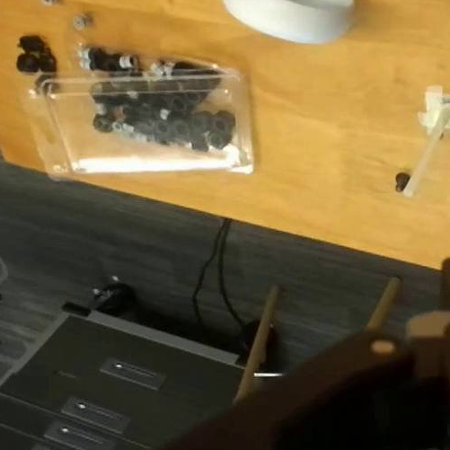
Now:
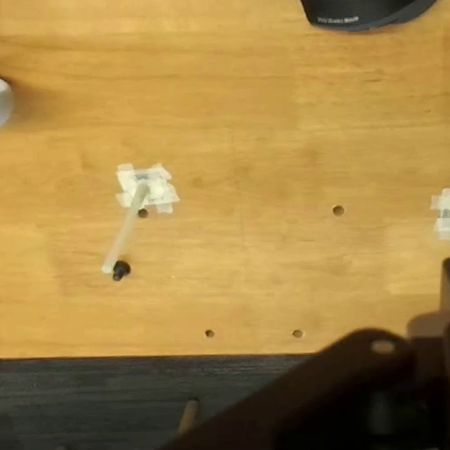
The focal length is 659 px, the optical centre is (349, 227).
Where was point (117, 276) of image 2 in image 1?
[400, 186]
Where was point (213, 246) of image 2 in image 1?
out of view
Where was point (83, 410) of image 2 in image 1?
[299, 260]
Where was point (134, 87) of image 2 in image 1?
out of view
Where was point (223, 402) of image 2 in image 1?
[422, 287]
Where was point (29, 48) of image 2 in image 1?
out of view
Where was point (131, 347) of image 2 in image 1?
[392, 249]
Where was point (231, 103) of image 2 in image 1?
out of view
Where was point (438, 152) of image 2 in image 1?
out of view
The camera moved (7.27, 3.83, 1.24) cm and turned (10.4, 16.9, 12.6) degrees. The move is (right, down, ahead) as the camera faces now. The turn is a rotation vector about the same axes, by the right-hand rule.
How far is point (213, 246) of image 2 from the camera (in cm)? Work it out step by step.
Match in image 1: out of view, so can't triangulate
Depth ~ 55.8 cm
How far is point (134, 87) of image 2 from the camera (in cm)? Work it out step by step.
Match in image 1: out of view, so can't triangulate
Depth ~ 48.8 cm
